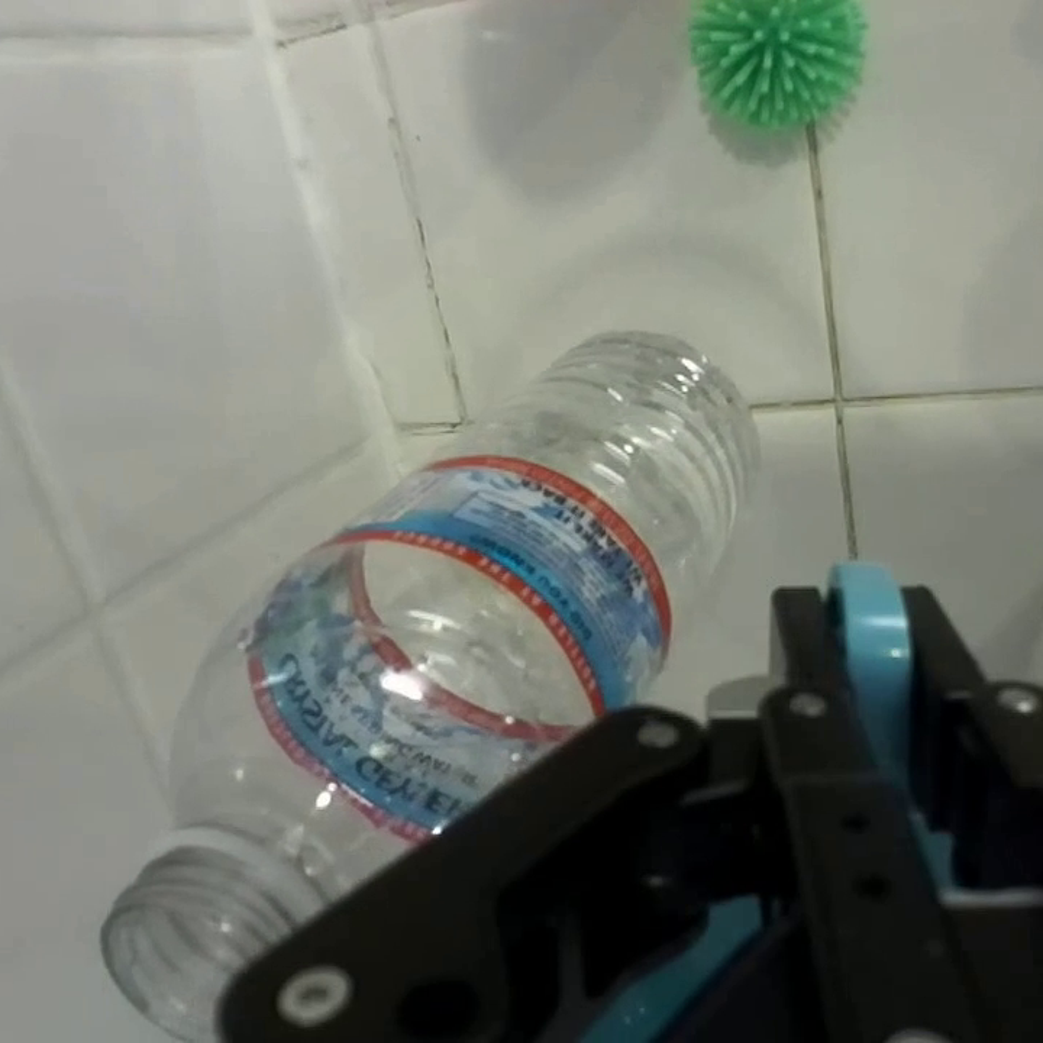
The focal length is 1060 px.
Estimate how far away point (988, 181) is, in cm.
24.8
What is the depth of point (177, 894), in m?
0.131
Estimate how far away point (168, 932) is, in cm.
13.1
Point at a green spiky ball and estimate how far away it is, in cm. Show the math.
Position in the image: (774, 45)
Edge pixels: (696, 64), (861, 64)
Span in the image = 861 - 696 = 165 px
True span ≈ 3.5 cm
Depth = focal length * true span / span in the image = 1060 * 3.5 / 165 = 22.5 cm
